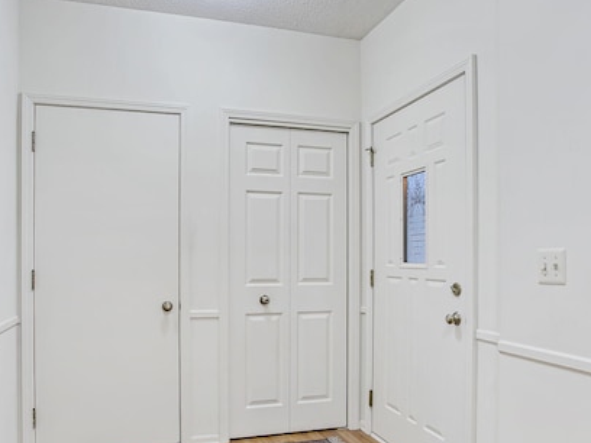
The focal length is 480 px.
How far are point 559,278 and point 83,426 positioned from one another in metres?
2.54

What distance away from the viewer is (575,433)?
157 cm

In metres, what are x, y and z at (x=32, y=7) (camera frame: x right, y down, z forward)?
(-1.50, -1.21, 2.72)

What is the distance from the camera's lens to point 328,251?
3.21 m

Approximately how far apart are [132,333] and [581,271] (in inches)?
89.6

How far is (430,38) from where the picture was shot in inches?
104

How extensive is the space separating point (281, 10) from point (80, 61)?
1225mm

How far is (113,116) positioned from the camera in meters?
2.81

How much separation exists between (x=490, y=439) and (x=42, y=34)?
313cm

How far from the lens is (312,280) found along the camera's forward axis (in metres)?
3.15

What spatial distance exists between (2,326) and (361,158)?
7.67 ft

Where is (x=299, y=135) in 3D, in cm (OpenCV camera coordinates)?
(2, -56, 319)

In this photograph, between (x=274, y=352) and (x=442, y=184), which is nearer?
(x=442, y=184)

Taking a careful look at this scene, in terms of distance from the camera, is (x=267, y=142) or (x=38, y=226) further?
(x=267, y=142)

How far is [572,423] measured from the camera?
5.18 ft

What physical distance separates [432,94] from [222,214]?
4.49 ft

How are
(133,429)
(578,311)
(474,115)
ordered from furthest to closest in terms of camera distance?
(133,429), (474,115), (578,311)

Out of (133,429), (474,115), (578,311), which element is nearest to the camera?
(578,311)

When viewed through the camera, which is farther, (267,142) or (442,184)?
(267,142)

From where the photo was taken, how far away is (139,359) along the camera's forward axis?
2.75 metres

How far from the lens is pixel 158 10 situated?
2920 millimetres

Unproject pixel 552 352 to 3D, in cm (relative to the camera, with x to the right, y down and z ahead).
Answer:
(87, 45, 166)

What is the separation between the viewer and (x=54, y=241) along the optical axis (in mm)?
2654
